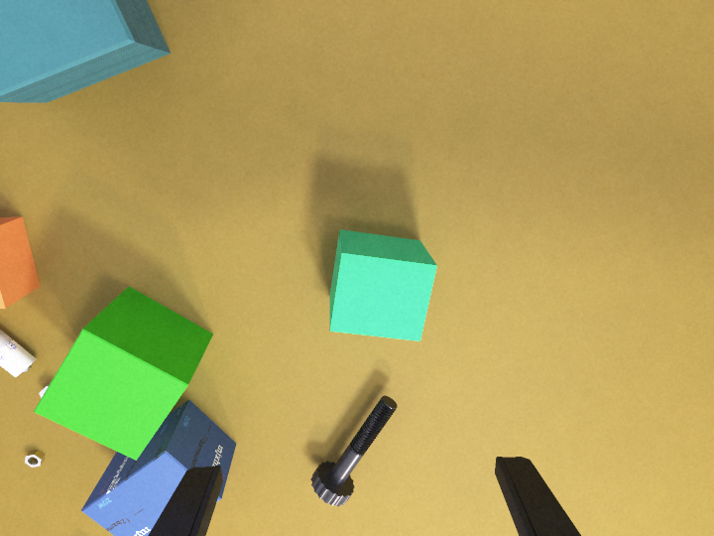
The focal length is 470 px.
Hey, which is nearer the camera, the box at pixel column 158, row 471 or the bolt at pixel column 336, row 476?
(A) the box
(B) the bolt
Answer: (A) the box
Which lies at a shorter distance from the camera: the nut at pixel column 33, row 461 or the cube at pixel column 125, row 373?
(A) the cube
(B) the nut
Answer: (A) the cube
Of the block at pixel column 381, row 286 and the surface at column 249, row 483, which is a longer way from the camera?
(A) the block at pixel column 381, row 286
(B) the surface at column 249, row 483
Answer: (B) the surface at column 249, row 483
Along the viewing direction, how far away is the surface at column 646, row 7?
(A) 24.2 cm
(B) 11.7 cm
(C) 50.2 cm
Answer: (A) 24.2 cm
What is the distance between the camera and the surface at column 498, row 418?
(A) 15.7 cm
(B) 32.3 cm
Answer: (B) 32.3 cm
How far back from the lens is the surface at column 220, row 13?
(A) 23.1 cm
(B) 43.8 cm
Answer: (A) 23.1 cm
